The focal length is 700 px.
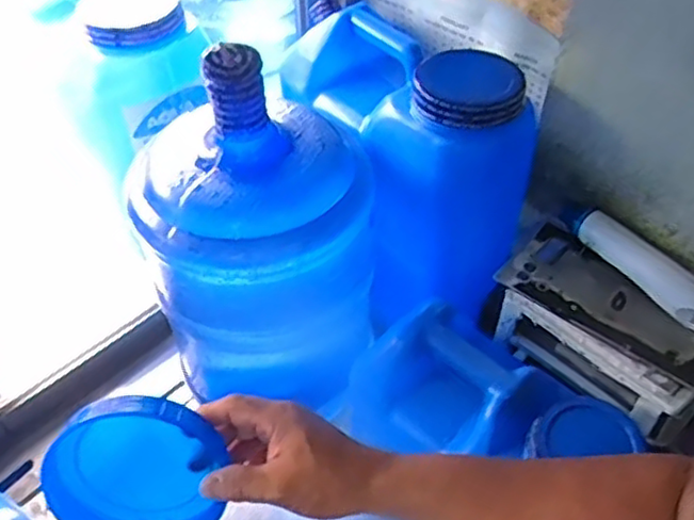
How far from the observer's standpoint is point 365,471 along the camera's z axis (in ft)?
1.569

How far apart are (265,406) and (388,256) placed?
404mm

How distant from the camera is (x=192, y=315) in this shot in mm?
789

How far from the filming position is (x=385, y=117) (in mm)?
827

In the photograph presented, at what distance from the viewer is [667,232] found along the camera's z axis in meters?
0.781

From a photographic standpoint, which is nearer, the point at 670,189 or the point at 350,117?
the point at 670,189

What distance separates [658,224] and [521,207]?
0.173 meters

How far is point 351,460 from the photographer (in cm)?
48.2

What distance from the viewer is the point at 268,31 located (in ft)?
3.556

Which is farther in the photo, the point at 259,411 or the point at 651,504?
the point at 259,411

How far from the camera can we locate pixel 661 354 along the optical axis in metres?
0.723

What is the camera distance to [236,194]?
27.48 inches

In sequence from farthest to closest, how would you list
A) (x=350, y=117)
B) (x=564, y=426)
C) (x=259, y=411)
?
(x=350, y=117), (x=564, y=426), (x=259, y=411)

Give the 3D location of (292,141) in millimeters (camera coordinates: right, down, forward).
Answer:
(-57, -126, 748)

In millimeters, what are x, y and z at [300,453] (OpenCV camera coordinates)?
(-31, 129, 471)

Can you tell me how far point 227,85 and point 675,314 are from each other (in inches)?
20.78

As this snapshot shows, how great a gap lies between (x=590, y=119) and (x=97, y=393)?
0.749m

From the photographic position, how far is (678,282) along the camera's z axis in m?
0.745

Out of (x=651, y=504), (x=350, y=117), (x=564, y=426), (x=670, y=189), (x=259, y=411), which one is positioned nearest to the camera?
(x=651, y=504)

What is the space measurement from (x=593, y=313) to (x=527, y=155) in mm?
206

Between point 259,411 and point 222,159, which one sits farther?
point 222,159

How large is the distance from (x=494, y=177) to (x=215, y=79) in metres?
0.337

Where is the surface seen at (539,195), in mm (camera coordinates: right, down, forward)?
(252, -84, 903)
